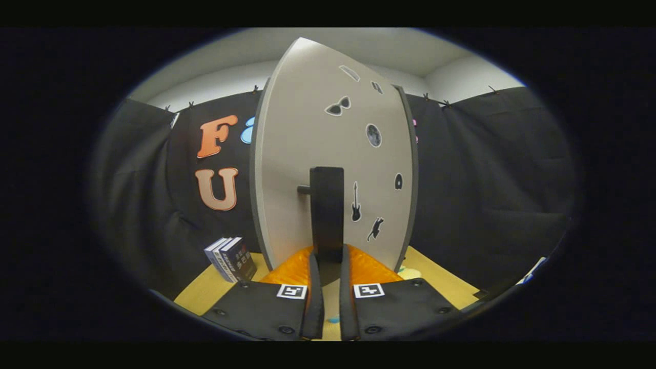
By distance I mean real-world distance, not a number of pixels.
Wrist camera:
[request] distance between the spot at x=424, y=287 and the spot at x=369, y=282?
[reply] 3.3 cm
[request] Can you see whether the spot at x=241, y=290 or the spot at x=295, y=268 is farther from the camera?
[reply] the spot at x=295, y=268
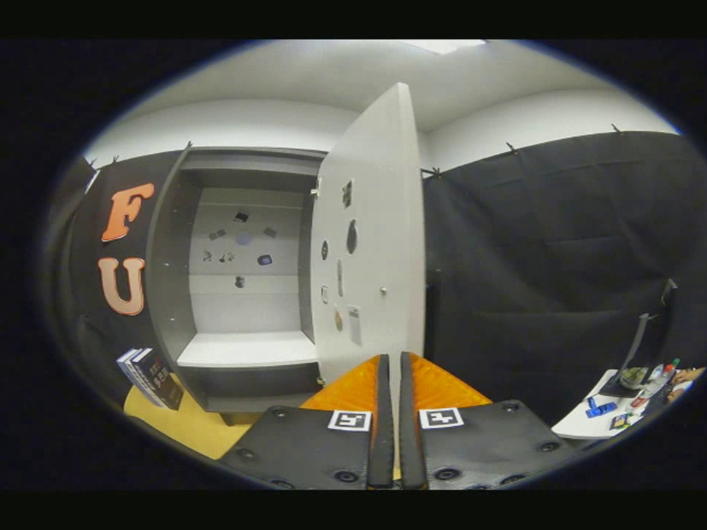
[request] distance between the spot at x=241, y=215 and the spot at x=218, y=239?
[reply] 12.0 cm
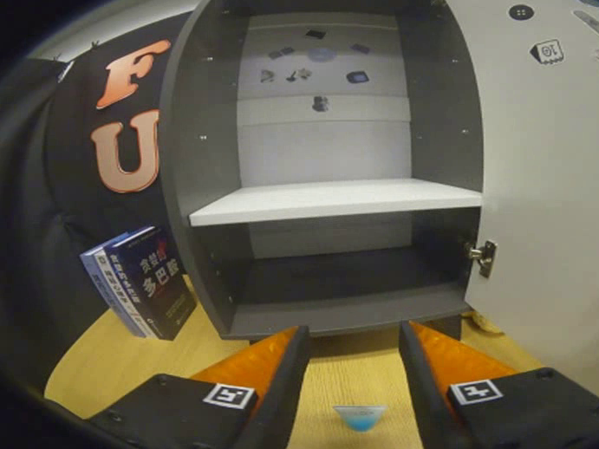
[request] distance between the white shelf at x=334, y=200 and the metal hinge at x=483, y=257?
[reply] 22.4 cm
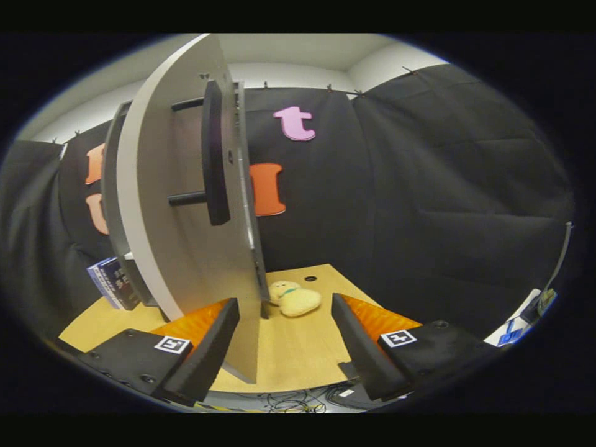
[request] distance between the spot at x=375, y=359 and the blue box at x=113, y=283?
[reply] 85.3 cm
